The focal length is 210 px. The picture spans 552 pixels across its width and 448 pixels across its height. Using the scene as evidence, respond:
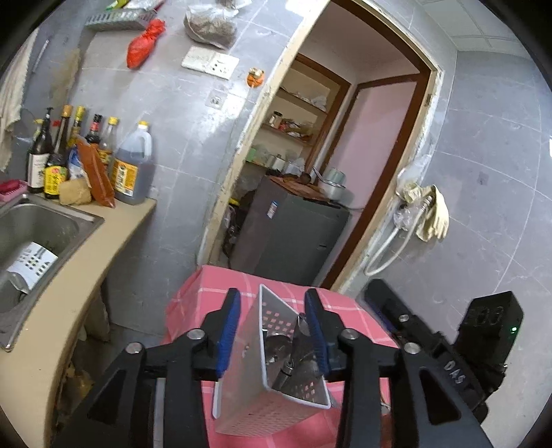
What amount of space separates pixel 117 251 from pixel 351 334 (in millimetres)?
461

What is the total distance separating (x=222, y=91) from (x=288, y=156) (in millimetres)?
1566

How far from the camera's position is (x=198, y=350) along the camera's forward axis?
74 mm

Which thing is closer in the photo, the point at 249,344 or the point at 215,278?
the point at 249,344

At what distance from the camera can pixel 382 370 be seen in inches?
2.59

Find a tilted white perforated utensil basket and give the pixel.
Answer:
(248, 362)

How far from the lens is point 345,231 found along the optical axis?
137.6 cm

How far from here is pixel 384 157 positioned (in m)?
1.16

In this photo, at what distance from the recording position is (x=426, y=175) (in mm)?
832

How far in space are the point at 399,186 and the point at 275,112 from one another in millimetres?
1437

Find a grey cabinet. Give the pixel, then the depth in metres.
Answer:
(290, 234), 1.279 metres

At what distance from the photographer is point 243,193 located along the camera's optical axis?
1.96 m

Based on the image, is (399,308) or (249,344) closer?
(399,308)

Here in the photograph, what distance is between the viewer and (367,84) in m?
1.41

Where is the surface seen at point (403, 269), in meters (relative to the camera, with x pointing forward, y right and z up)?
(0.871, 0.623, -0.141)

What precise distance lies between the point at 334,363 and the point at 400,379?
0.03 m

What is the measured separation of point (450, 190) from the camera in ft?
2.28

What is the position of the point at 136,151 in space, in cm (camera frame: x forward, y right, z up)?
(49.5, -40.2, 26.0)

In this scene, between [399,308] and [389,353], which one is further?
[399,308]

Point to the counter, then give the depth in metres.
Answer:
[114,224], 0.427 metres
